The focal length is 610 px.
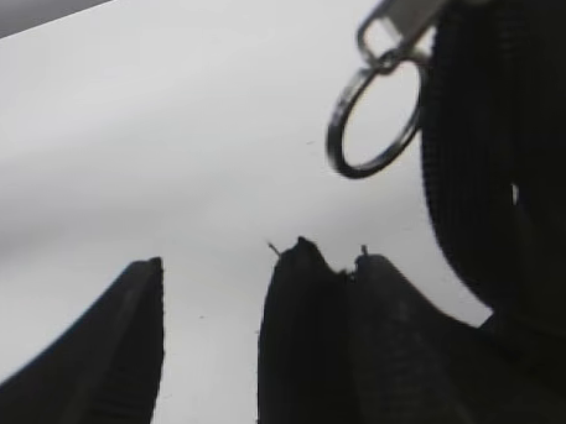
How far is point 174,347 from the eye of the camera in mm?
340

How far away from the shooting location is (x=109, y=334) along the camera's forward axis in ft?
0.29

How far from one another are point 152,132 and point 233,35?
0.12 m

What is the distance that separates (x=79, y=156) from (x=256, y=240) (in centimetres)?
17.4

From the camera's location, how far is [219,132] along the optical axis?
1.421 ft

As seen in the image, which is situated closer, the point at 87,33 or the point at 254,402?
the point at 254,402

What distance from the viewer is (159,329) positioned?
4.48 inches

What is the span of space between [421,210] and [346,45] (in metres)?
0.17

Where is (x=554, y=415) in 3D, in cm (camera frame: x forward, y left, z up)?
(7.1, -3.0, -2.3)

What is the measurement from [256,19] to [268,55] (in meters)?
0.05

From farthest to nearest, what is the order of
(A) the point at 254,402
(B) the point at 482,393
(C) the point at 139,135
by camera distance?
(C) the point at 139,135 → (A) the point at 254,402 → (B) the point at 482,393

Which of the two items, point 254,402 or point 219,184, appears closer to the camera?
point 254,402

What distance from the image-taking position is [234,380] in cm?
32.0

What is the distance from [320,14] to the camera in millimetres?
487

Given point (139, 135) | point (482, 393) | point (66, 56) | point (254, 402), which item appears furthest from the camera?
point (66, 56)

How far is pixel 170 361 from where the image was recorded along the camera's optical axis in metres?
0.34

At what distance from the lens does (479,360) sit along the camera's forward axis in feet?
0.28

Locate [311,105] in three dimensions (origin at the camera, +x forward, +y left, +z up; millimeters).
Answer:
(426, -20, 75)

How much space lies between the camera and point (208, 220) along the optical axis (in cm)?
38.7

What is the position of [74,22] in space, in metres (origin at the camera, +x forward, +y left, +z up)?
(0.583, 0.203, 0.185)

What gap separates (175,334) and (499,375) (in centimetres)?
28.2

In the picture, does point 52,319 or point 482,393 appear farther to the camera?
point 52,319

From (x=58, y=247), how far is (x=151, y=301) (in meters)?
0.33
